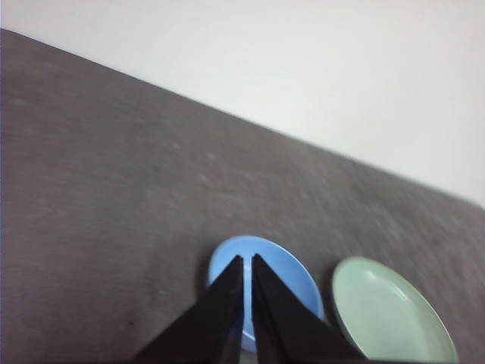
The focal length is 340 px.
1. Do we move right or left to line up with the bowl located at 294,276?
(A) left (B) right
B
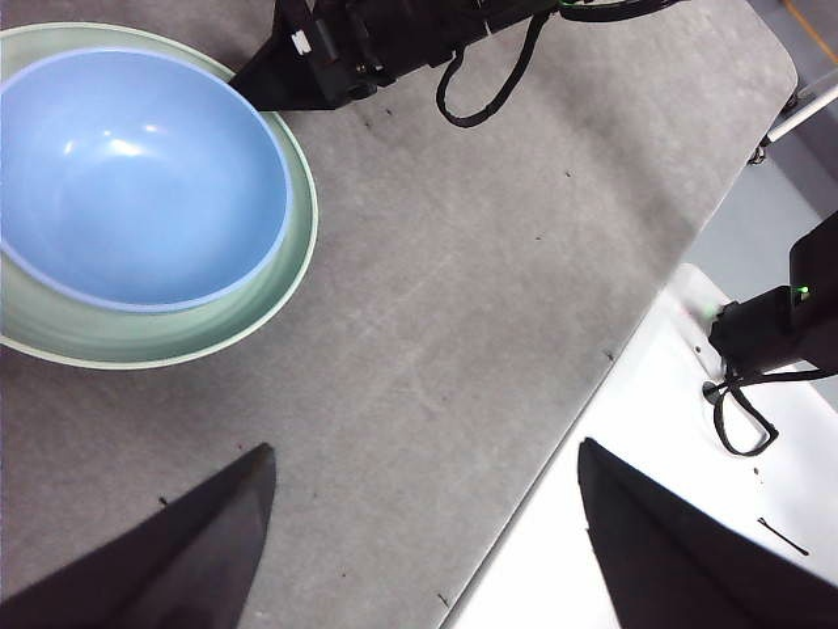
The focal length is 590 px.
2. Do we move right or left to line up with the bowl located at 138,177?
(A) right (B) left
B
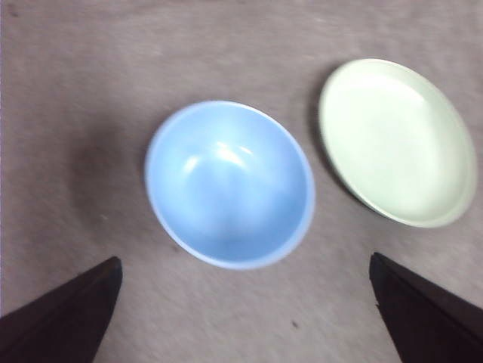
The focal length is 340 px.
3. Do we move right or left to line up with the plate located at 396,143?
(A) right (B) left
A
